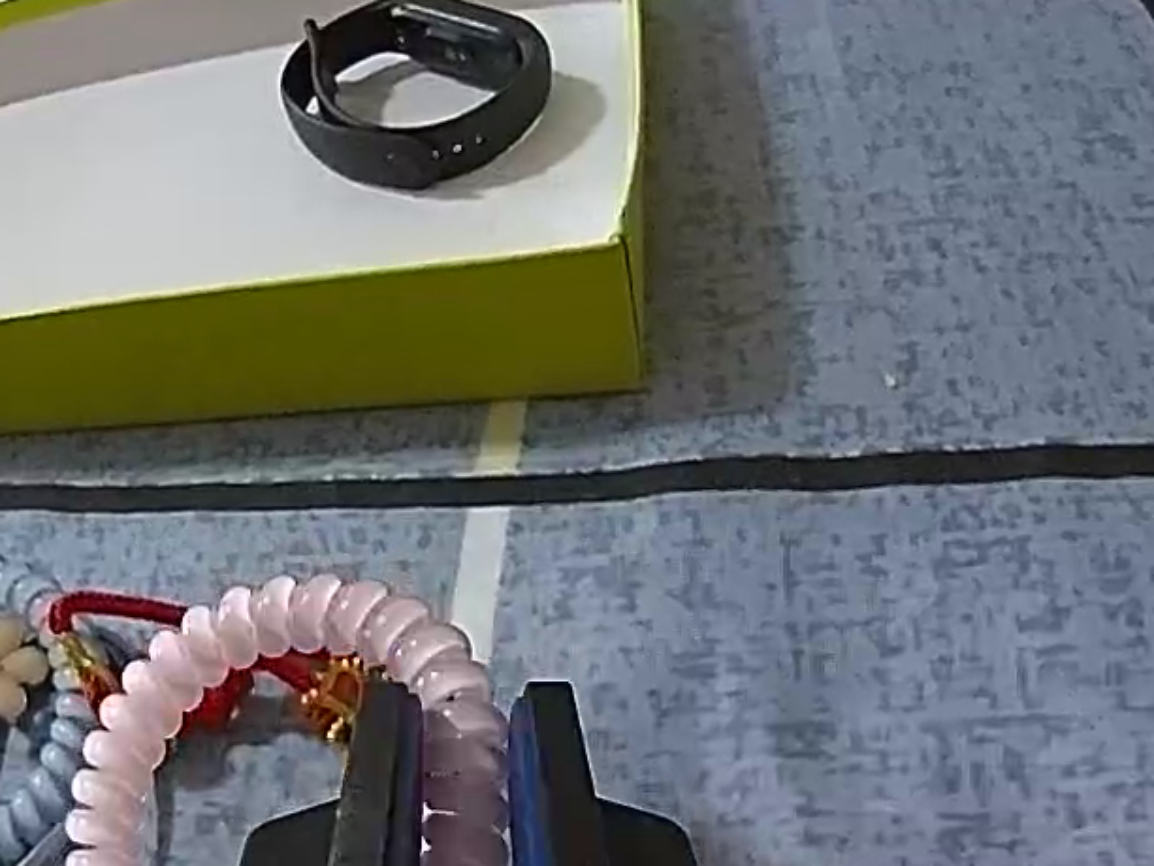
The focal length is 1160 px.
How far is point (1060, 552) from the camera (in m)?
0.155
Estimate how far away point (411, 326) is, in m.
0.189
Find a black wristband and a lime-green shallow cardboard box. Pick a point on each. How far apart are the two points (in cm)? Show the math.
Black wristband: at (477, 46), depth ≈ 26.1 cm
Lime-green shallow cardboard box: at (110, 223), depth ≈ 26.9 cm
Difference in the image plane ≈ 9.7 cm
Depth difference = 26.9 - 26.1 = 0.8 cm
Straight-line distance = sqrt(difference in the image plane^2 + depth difference^2) = sqrt(9.7^2 + 0.8^2) = 9.7 cm
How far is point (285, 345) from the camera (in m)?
0.196
